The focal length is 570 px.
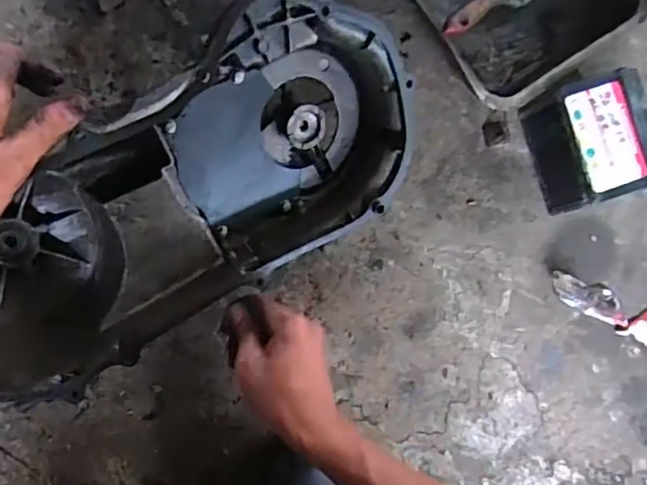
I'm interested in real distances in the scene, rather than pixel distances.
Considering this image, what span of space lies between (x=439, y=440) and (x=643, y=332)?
243 mm

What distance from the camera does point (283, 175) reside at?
0.51m

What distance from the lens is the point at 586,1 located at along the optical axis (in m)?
0.59

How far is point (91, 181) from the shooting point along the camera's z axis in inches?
17.96

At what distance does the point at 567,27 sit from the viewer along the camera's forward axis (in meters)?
0.60

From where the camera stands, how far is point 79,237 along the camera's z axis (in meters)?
0.48

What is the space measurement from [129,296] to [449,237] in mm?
308

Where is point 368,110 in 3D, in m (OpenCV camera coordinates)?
(0.036, -0.110, 0.512)

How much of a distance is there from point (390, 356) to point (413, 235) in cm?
11.9

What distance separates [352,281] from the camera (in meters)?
0.55

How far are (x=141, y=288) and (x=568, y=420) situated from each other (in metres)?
0.44

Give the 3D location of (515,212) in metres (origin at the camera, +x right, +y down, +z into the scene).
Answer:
(0.188, -0.027, 0.596)

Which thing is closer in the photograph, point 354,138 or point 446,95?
point 354,138

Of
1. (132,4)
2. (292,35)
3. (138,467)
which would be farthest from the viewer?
(132,4)

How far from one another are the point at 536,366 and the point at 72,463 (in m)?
0.45

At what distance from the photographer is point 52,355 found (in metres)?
0.47

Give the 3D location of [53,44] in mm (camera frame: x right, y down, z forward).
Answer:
(-235, -169, 503)

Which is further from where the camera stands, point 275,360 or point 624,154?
point 624,154

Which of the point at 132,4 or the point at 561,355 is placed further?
the point at 561,355

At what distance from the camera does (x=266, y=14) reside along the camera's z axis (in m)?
0.40

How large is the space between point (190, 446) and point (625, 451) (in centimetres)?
43.7

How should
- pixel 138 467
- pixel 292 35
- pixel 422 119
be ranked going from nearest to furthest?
pixel 292 35 → pixel 138 467 → pixel 422 119

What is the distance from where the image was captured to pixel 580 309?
23.27 inches
